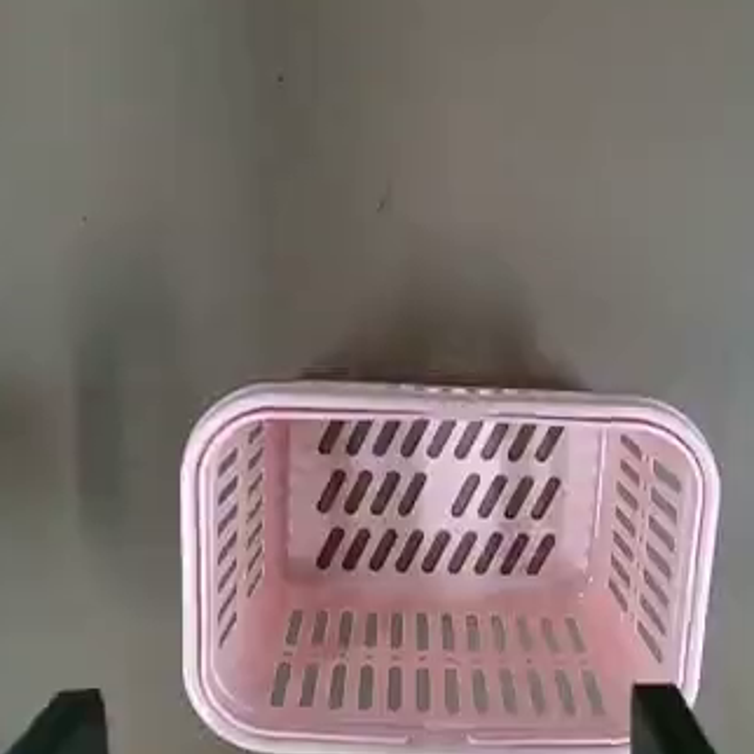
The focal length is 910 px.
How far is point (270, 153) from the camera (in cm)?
57.6
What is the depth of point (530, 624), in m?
0.607
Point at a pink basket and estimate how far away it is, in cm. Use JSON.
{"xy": [432, 570], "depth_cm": 62.9}
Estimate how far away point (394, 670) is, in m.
0.549
